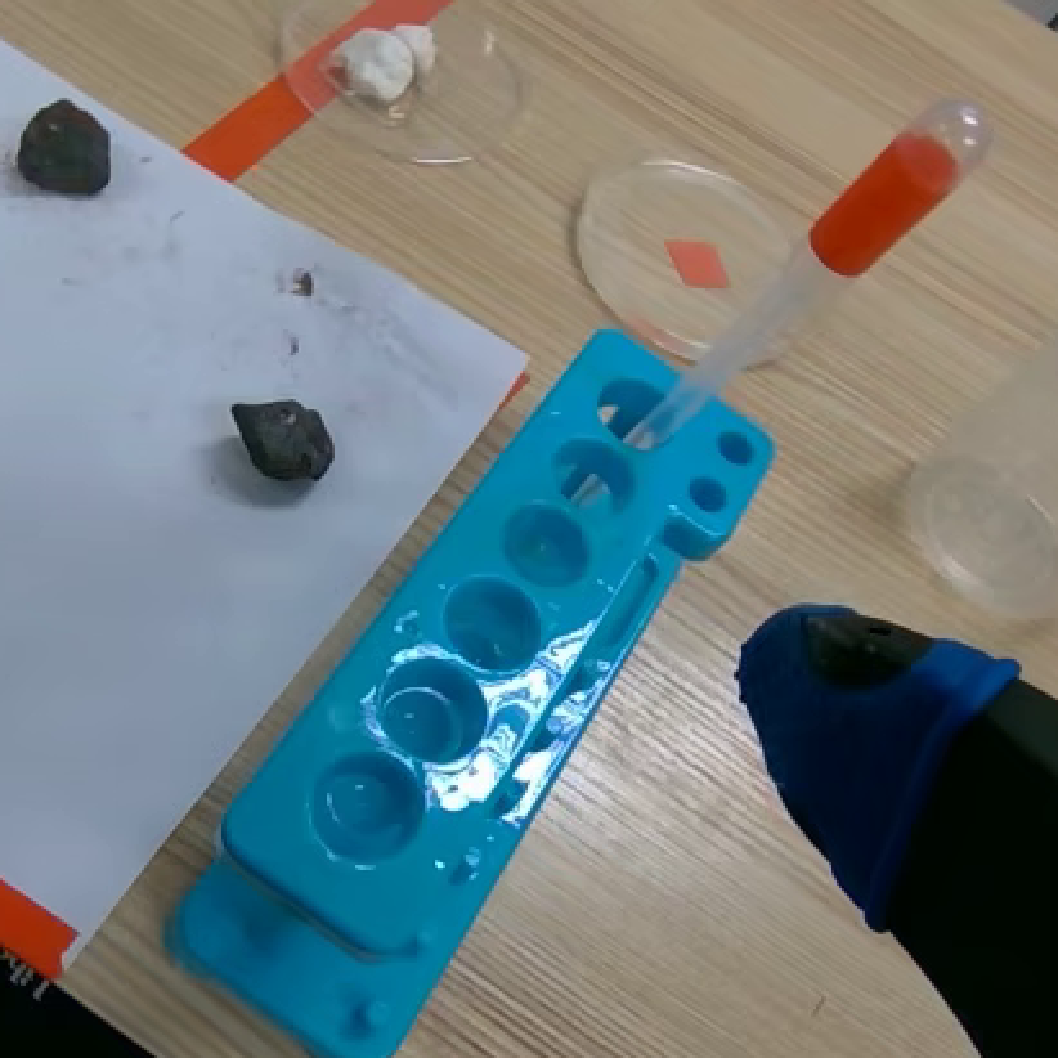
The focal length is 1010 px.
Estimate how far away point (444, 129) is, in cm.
35.6
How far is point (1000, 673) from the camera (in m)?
0.085
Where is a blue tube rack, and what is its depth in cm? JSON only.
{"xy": [374, 835], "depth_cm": 17.3}
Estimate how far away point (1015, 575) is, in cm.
30.4
